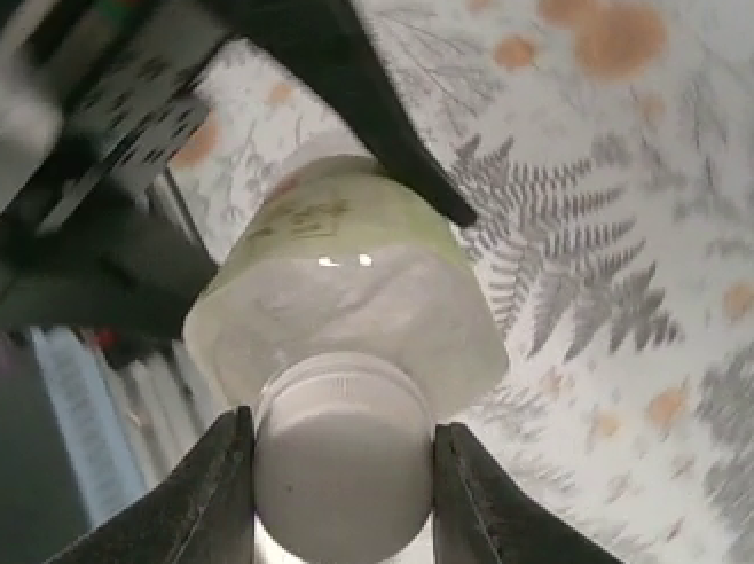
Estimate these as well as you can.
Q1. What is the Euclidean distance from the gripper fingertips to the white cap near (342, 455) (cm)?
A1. 0.8

